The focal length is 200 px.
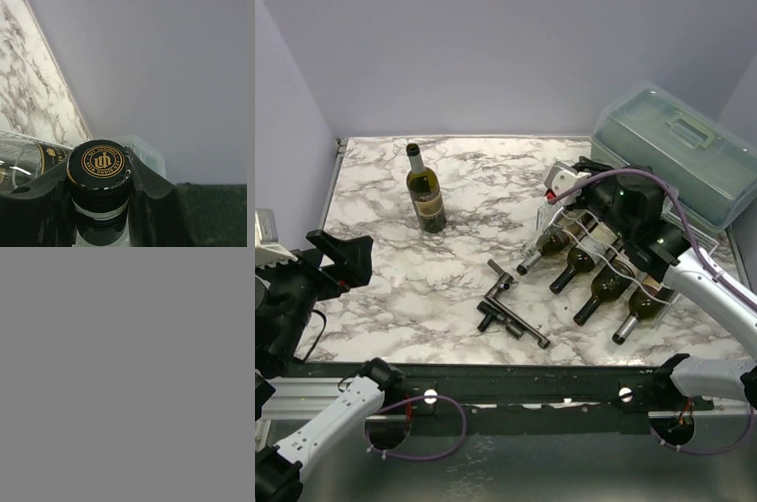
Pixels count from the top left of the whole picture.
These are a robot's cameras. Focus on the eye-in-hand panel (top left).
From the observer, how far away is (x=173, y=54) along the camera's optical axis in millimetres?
500

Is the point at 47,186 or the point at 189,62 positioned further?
the point at 189,62

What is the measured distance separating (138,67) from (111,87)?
0.326 feet

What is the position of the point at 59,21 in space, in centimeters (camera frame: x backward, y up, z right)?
(-56.2, 28.9, -18.2)

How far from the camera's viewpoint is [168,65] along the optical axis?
1.688 feet

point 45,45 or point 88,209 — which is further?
point 45,45

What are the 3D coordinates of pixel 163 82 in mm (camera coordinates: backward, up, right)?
(-536, 109, 104)

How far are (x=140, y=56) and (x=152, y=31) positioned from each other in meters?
0.065

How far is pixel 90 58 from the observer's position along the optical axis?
57.5 cm

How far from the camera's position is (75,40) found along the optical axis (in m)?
0.568

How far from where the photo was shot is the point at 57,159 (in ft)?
0.926

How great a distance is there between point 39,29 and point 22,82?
19.6 centimetres

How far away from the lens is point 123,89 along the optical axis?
58.1cm

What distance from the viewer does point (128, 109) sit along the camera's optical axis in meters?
0.601

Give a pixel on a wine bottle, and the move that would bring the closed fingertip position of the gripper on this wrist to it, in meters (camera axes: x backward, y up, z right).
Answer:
(100, 163), offset (0.060, 0.003, 0.003)

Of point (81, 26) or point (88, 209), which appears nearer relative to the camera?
point (88, 209)

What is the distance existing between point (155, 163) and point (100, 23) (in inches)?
15.58

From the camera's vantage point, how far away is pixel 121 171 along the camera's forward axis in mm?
87
